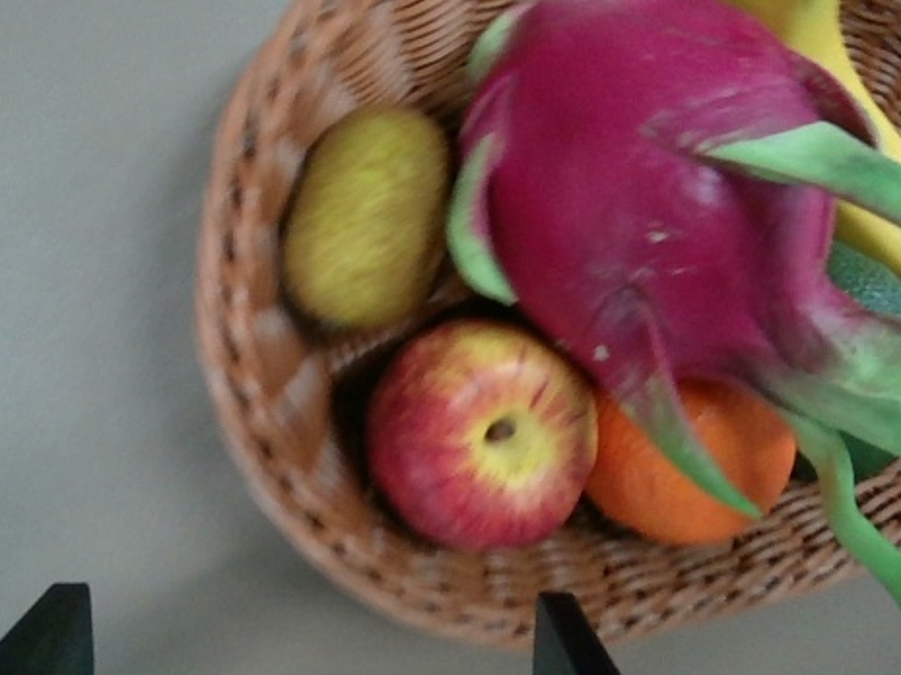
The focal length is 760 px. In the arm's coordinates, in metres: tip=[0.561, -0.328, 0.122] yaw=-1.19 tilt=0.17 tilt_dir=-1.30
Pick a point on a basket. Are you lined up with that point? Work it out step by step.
Basket: pixel (383, 30)
Where the gripper would land: (291, 534)
Gap right in the picture ≈ 0.033 m
Gap up in the picture ≈ 0.152 m
Picture right, in the arm's axes = (cos(yaw), sin(yaw)) = (cos(-1.19), sin(-1.19)) = (0.372, -0.928)
Picture up, in the arm's axes = (-sin(yaw), cos(yaw)) = (0.928, 0.372)
Move = gap right · picture right + gap up · picture up = 0.033 · (0.372, -0.928) + 0.152 · (0.928, 0.372) = (0.153, 0.026) m
New position = tip + move = (0.561, -0.328) + (0.153, 0.026) = (0.714, -0.302) m
Distance to move = √(0.153² + 0.026²) = 0.155 m
Lined up (within 0.02 m)? 0.155 ≥ 0.02, so no
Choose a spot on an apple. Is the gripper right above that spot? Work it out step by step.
Apple: pixel (482, 417)
Where the gripper would land: (291, 534)
Gap right in the picture ≈ 0.056 m
Gap up in the picture ≈ 0.036 m
Picture right, in the arm's axes = (cos(yaw), sin(yaw)) = (cos(-1.19), sin(-1.19)) = (0.372, -0.928)
Picture up, in the arm's axes = (-sin(yaw), cos(yaw)) = (0.928, 0.372)
Move = gap right · picture right + gap up · picture up = 0.056 · (0.372, -0.928) + 0.036 · (0.928, 0.372) = (0.054, -0.039) m
New position = tip + move = (0.561, -0.328) + (0.054, -0.039) = (0.615, -0.367) m
Distance to move = √(0.054² + (-0.039)²) = 0.067 m
Lined up (within 0.02 m)? 0.067 ≥ 0.02, so no
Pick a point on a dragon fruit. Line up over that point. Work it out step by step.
Dragon fruit: pixel (659, 158)
Where the gripper would land: (291, 534)
Gap right in the picture ≈ 0.090 m
Gap up in the picture ≈ 0.105 m
Picture right, in the arm's axes = (cos(yaw), sin(yaw)) = (cos(-1.19), sin(-1.19)) = (0.372, -0.928)
Picture up, in the arm's axes = (-sin(yaw), cos(yaw)) = (0.928, 0.372)
Move = gap right · picture right + gap up · picture up = 0.090 · (0.372, -0.928) + 0.105 · (0.928, 0.372) = (0.131, -0.044) m
New position = tip + move = (0.561, -0.328) + (0.131, -0.044) = (0.692, -0.372) m
Distance to move = √(0.131² + (-0.044)²) = 0.138 m
Lined up to begin with (within 0.02 m)? 0.138 ≥ 0.02, so no
